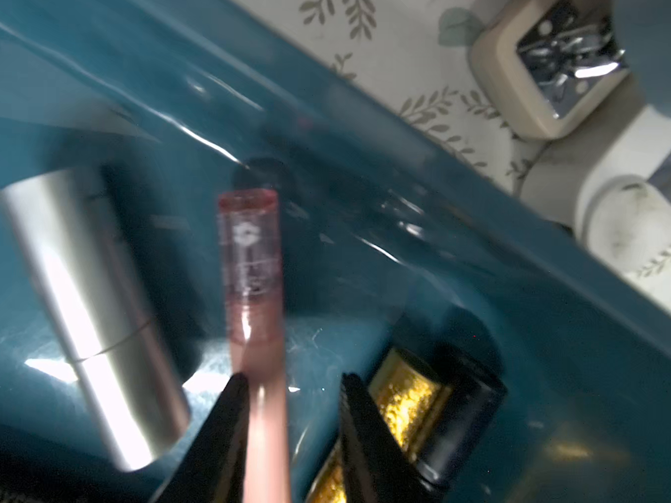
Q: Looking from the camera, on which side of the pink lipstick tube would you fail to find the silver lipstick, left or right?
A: Right.
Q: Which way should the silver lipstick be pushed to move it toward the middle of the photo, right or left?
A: Right.
